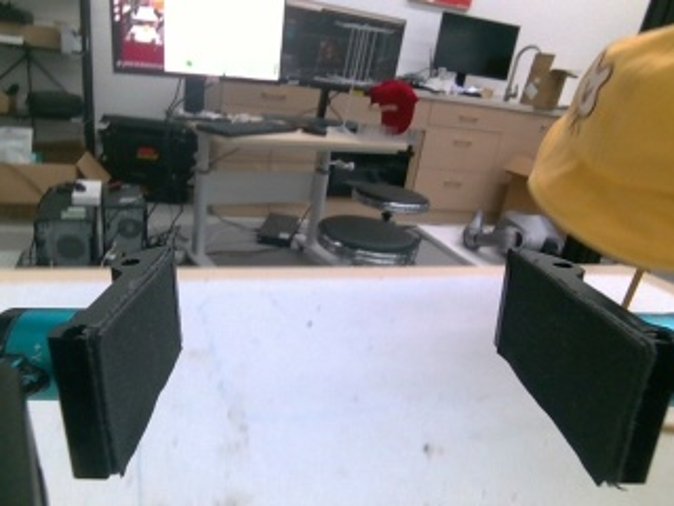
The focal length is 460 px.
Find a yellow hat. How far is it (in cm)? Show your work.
Location: (635, 184)
Edges: (635, 36), (635, 264)
Size in pixels = 264 − 36 = 228 px
True size ≈ 14.5 cm
Depth = focal length × true size / size in pixels = 460 × 14.5 / 228 = 29.3 cm
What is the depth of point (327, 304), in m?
0.447
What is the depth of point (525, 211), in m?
2.988
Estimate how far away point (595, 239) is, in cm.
30.5
